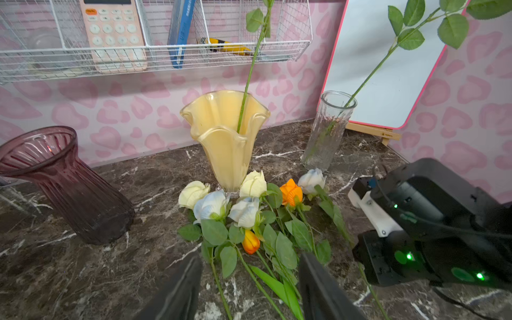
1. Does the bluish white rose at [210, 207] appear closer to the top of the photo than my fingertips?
yes
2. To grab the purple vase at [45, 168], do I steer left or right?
left
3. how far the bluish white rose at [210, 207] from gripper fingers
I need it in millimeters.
285 millimeters
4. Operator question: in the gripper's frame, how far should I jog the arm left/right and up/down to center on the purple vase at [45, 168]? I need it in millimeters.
left by 273 millimeters; down by 29 millimeters
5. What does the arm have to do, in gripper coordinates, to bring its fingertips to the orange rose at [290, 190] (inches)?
right by 3.7 inches; down by 6.2 inches; forward by 10.8 inches
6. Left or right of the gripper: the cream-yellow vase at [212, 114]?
left
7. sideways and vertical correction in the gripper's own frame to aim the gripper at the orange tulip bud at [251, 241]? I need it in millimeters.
right by 3 millimeters; down by 206 millimeters
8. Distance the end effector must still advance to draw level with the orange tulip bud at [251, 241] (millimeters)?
184 millimeters
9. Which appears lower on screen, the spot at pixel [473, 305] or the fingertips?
the spot at pixel [473, 305]
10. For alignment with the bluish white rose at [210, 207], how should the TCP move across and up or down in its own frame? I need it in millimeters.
left by 80 millimeters; down by 158 millimeters
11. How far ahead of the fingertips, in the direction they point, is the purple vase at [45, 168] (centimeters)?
14.6 centimeters
